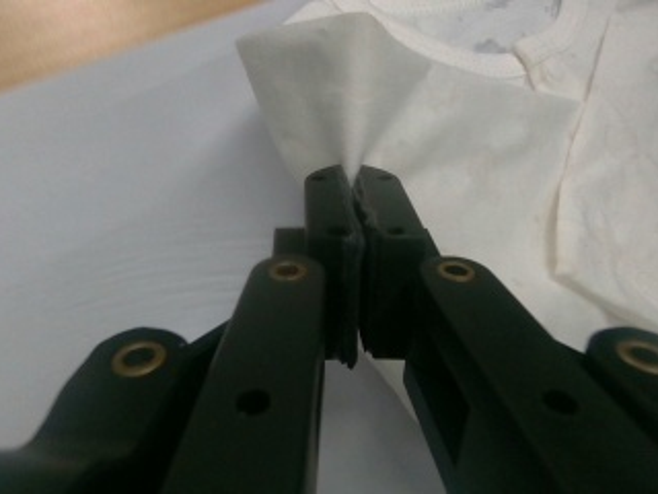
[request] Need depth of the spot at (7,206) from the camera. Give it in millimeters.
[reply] 127 mm
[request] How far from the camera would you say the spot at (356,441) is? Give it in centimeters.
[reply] 12.5 cm
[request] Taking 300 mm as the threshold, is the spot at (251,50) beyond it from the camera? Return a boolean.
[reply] false
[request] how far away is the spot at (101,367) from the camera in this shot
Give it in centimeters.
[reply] 6.1 cm
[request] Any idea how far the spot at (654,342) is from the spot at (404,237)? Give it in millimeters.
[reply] 42 mm
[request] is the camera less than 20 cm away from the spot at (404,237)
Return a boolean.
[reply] true
